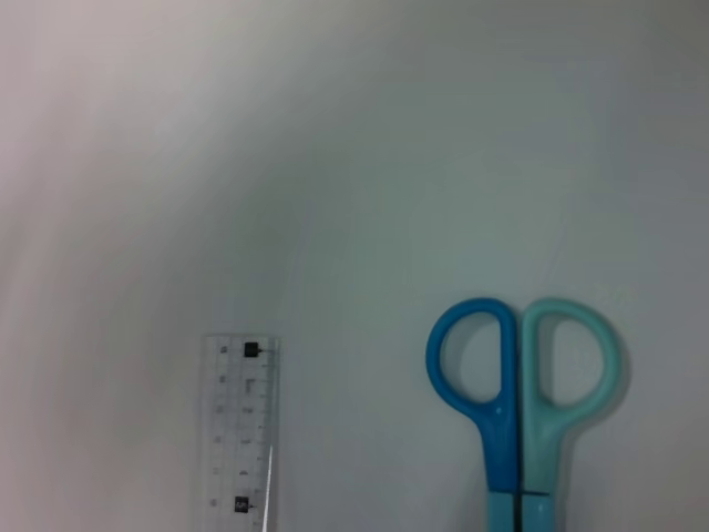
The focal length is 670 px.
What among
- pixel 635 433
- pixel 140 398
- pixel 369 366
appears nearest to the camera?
pixel 635 433

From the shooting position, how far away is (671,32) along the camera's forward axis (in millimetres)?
193

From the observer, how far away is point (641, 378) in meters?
0.190

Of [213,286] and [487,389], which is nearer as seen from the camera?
[487,389]

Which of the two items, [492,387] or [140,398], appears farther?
[140,398]

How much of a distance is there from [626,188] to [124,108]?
6.99 inches

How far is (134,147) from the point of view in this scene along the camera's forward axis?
0.252 metres

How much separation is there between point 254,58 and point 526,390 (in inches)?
5.67

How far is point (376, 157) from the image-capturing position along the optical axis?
220 millimetres

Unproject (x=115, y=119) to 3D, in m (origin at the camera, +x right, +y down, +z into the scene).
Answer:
(-0.087, -0.056, 0.255)

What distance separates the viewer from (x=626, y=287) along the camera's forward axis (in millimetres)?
192

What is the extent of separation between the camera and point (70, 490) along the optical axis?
0.252 m

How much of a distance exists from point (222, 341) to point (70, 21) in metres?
0.141

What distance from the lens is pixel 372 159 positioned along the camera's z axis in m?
0.220

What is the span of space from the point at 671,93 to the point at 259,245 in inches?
5.30

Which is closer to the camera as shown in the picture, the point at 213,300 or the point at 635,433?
the point at 635,433

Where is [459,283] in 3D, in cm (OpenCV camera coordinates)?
(3.5, 0.5, 20.8)

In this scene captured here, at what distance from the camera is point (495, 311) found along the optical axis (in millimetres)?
197

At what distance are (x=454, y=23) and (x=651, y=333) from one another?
111 mm

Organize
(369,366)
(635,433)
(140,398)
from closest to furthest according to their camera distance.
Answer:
1. (635,433)
2. (369,366)
3. (140,398)

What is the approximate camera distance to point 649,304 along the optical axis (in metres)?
0.190

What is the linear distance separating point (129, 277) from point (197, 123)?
62mm

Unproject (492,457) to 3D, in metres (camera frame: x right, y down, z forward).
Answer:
(0.042, 0.054, 0.194)
